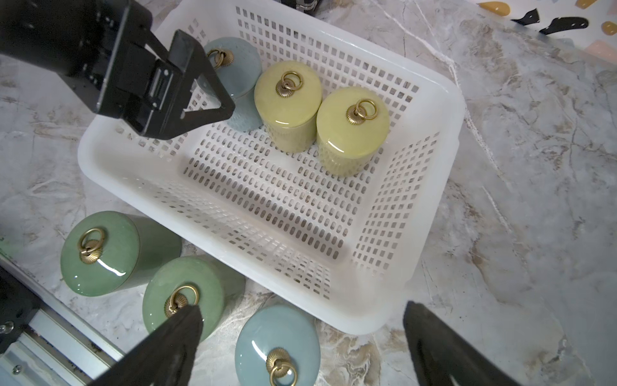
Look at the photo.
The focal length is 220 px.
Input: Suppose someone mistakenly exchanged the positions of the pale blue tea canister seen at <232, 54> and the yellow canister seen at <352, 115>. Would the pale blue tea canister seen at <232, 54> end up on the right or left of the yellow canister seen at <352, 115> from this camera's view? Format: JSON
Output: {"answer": "right"}
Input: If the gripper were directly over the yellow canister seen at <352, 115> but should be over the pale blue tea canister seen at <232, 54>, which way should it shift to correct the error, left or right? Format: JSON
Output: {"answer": "left"}
